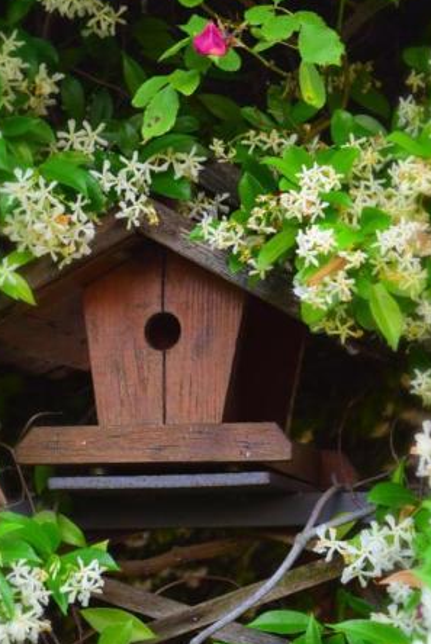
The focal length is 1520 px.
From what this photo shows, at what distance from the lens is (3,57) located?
2321 millimetres

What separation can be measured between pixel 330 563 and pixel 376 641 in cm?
36

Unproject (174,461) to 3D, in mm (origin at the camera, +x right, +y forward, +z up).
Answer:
(-59, 2189, -202)

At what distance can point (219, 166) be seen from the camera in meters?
2.37

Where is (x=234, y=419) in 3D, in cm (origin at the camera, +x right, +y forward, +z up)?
(3, 227, -15)

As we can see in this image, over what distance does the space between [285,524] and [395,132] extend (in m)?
0.63

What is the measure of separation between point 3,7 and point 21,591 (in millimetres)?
1061

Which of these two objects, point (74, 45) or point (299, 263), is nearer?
point (299, 263)

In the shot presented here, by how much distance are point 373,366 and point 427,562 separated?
2.62ft

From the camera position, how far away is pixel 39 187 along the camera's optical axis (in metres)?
2.23

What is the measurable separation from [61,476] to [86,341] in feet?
0.91

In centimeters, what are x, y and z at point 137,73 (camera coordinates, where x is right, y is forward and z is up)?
(-13, 246, 40)

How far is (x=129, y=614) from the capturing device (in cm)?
244

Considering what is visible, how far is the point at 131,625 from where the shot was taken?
2.29 metres

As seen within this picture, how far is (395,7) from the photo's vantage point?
2608 mm

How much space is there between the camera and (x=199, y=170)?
2347 millimetres

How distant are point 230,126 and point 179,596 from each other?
0.89 metres

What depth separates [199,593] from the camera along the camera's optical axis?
9.09 ft

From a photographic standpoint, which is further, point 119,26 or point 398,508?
point 119,26

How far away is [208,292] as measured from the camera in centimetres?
225
